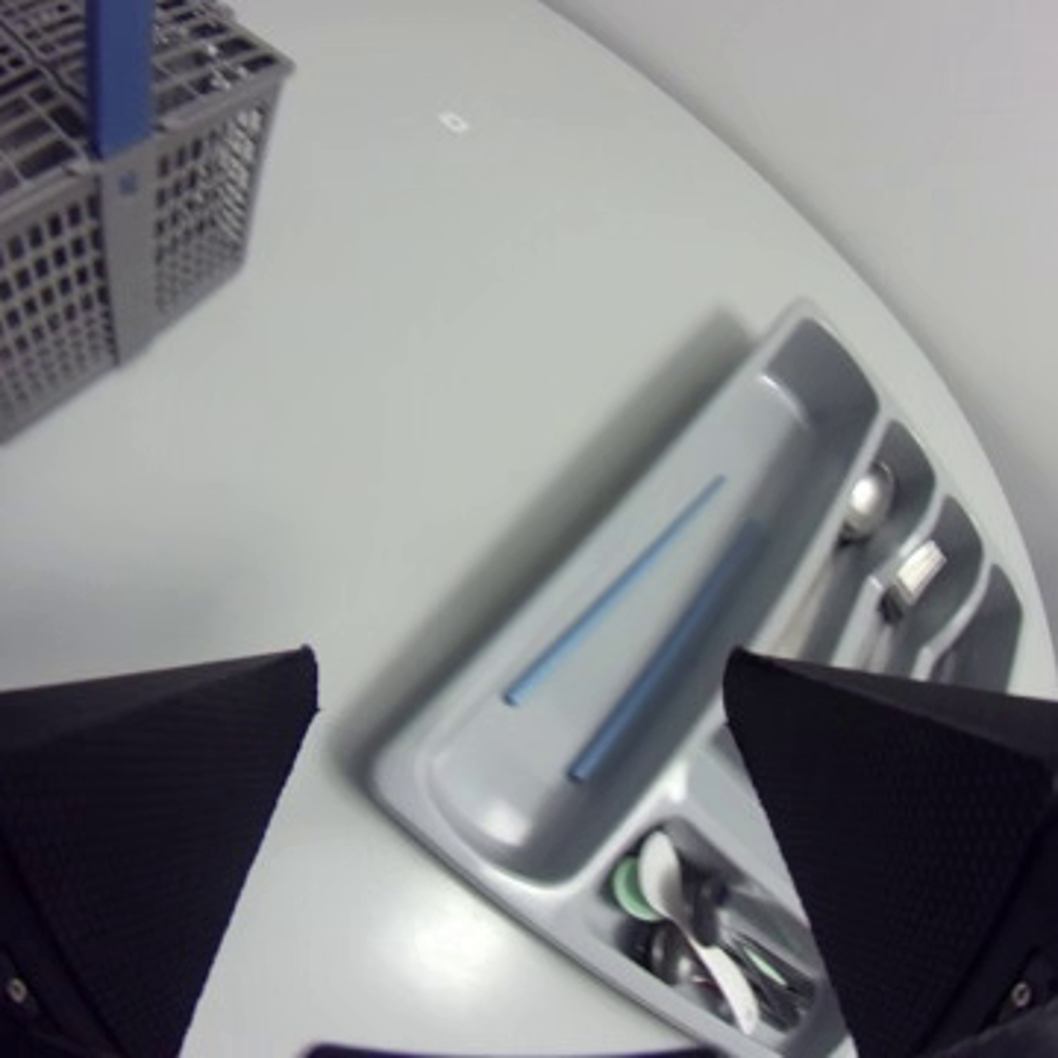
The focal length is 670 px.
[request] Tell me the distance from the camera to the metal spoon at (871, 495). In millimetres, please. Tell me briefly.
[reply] Approximately 383 mm.
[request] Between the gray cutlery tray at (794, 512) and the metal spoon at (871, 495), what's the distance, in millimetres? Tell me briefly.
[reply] Roughly 79 mm.
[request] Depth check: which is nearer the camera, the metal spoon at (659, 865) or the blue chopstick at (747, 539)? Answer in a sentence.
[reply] The nearer one is the metal spoon.
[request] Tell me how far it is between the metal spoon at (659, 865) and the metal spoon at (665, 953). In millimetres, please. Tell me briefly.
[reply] Roughly 42 mm.
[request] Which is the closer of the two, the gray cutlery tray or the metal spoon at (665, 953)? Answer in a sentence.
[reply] The closer one is the metal spoon.
